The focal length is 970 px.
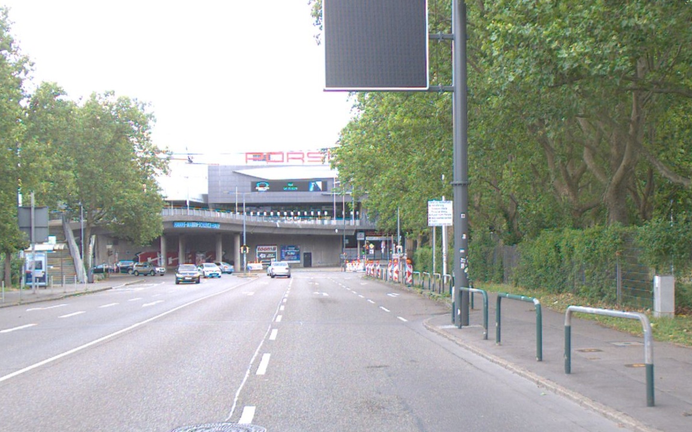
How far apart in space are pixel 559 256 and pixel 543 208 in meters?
7.46

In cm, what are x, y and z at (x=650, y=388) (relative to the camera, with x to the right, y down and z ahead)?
(350, 188, 1095)

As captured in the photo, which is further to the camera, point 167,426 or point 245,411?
point 245,411

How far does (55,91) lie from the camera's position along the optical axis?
77.1 m

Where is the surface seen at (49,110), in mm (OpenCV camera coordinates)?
(-23567, -7924, 77878)

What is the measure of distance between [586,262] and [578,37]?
13198mm

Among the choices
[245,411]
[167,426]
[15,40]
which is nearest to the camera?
[167,426]

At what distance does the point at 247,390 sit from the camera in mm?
11660

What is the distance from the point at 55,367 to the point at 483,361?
6626 mm

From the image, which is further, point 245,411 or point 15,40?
point 15,40

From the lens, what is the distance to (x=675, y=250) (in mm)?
22923

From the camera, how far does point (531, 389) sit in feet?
39.0

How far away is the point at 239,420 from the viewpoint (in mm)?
9393

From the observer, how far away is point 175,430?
8840mm

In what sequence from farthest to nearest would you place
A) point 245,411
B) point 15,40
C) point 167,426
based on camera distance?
point 15,40 > point 245,411 > point 167,426

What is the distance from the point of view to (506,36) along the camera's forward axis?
1822 cm

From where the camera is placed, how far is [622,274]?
26.1 metres

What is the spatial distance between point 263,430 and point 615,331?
1223 centimetres

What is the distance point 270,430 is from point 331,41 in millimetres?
14445

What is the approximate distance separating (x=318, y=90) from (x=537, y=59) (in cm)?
575

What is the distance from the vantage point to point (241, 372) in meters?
13.6

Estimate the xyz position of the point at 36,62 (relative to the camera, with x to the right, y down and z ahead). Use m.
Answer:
(-14.47, -6.81, 45.94)
